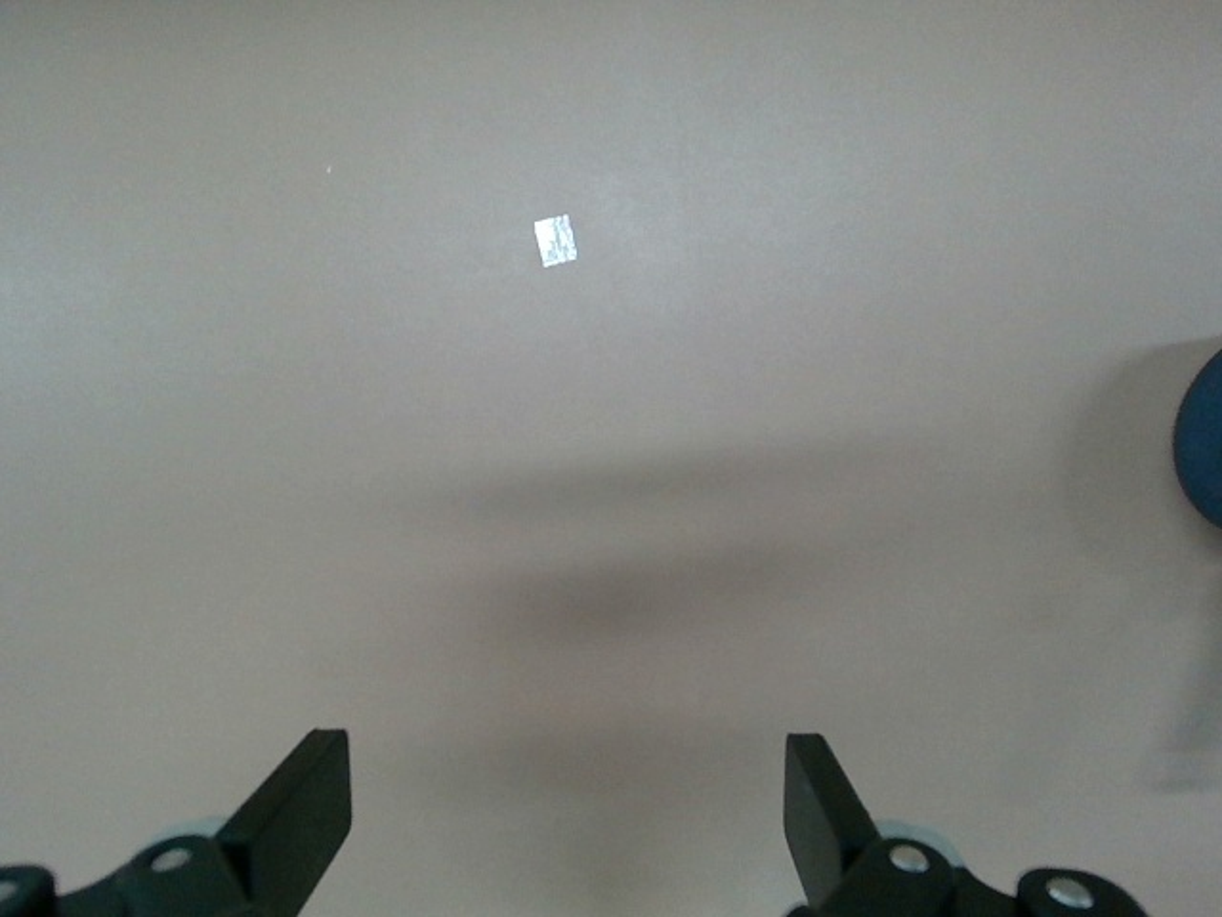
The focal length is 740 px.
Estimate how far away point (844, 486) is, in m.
0.53
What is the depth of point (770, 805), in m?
0.58
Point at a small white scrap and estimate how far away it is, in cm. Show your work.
Pixel: (558, 247)
Edges: (550, 217), (561, 262)
Apparent size = √((561 − 550)² + (262 − 217)²) = 46 px
Actual size ≈ 3.1 cm
Distance from the camera = focal length × actual size ÷ apparent size = 740 × 3.1 ÷ 46 = 49.9 cm
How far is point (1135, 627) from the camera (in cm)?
54.0
